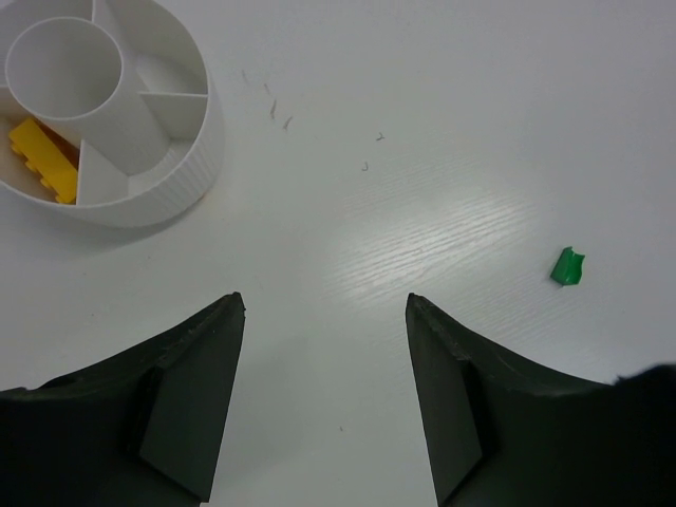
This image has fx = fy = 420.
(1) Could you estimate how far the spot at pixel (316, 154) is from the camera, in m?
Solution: 0.359 m
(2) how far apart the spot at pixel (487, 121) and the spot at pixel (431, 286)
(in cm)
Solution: 16.4 cm
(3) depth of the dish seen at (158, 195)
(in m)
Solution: 0.262 m
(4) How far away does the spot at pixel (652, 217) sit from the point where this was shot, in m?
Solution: 0.388 m
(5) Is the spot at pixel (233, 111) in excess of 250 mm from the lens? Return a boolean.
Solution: true
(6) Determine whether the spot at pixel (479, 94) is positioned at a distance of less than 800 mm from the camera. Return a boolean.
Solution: true
